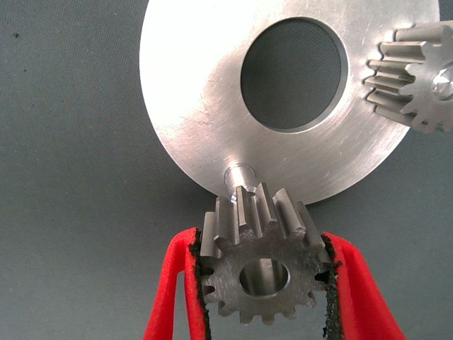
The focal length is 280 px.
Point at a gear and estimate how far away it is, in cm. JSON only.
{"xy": [413, 81], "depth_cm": 10.1}
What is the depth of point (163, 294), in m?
0.072
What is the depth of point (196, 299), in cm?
7.1
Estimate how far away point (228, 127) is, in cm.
12.8
